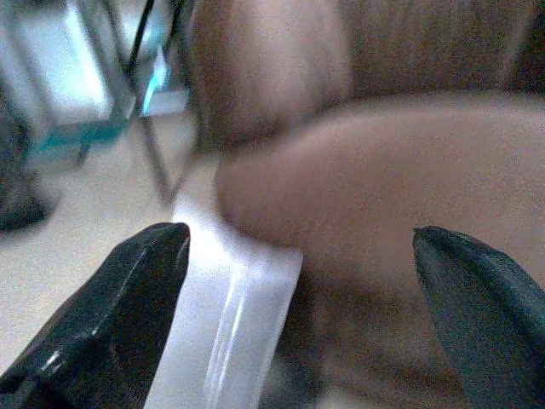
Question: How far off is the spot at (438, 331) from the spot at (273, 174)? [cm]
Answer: They're about 38.5 cm apart.

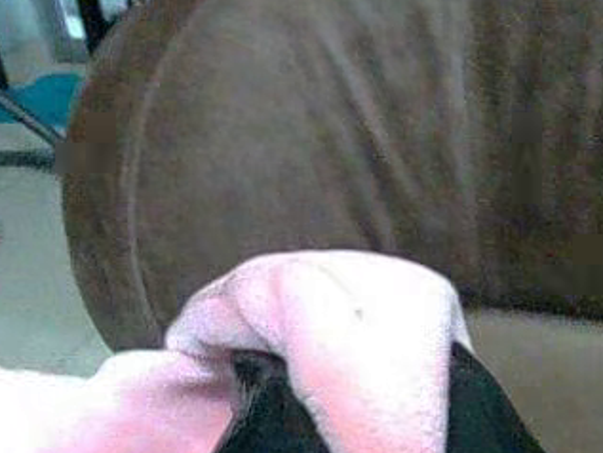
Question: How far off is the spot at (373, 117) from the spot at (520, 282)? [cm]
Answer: They're about 18.1 cm apart.

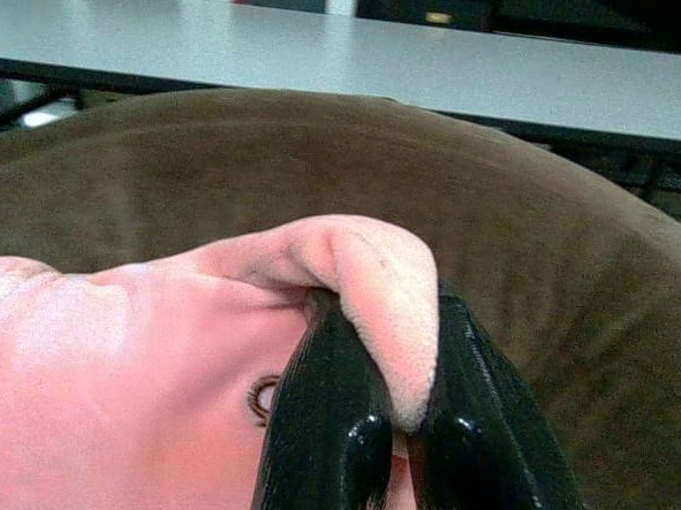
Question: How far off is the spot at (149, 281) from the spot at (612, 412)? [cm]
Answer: They're about 37.9 cm apart.

